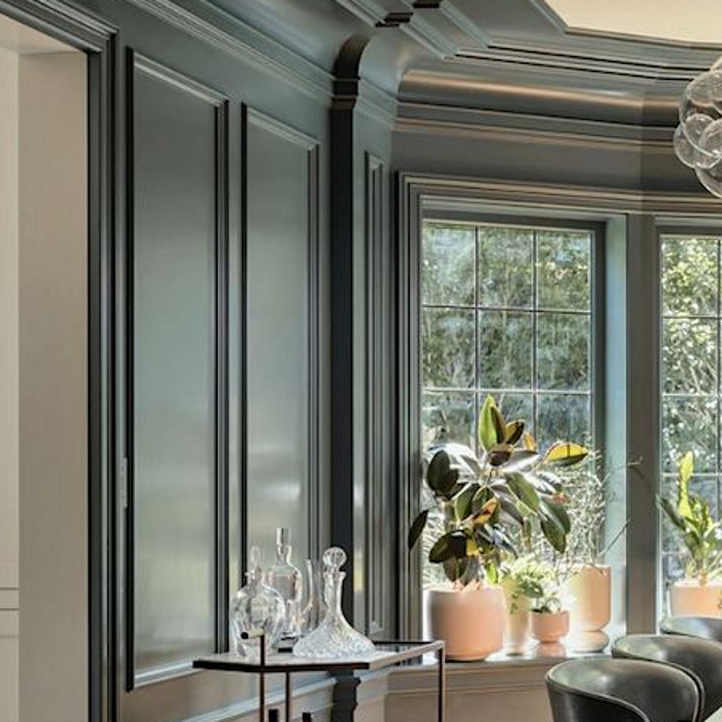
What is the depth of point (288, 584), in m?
4.77
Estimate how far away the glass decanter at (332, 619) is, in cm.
483.6
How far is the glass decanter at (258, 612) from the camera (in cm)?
463.3
